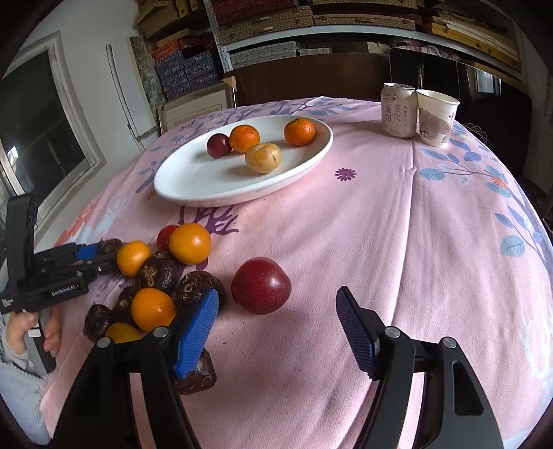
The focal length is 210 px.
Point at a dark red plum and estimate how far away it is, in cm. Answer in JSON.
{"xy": [261, 286], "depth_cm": 12.5}
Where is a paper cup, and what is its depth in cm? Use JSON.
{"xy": [436, 117], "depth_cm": 21.1}
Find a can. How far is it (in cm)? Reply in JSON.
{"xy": [397, 111], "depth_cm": 25.2}
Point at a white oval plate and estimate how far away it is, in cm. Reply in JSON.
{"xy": [193, 183], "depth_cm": 27.9}
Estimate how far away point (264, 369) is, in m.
0.113
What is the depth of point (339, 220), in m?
0.188
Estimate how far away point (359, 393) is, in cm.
9.0
